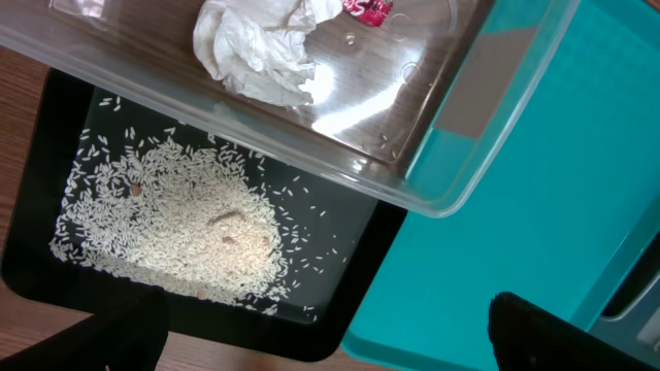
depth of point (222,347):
33.6 cm
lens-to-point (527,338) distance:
7.8 cm
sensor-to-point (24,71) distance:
24.0 cm
